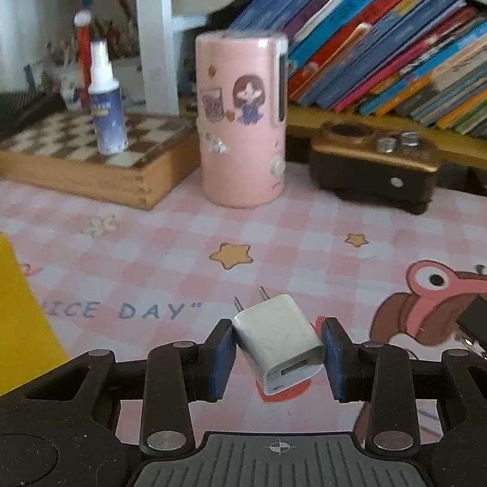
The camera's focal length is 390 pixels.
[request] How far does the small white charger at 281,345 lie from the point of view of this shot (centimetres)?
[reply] 13.1 centimetres
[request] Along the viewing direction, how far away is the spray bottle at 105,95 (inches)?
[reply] 13.0 inches
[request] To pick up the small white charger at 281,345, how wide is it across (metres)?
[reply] 0.025 metres
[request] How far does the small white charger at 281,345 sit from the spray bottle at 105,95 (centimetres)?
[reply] 31.5 centimetres
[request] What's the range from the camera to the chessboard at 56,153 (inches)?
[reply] 14.9 inches
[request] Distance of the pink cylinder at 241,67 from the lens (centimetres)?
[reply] 29.6 centimetres
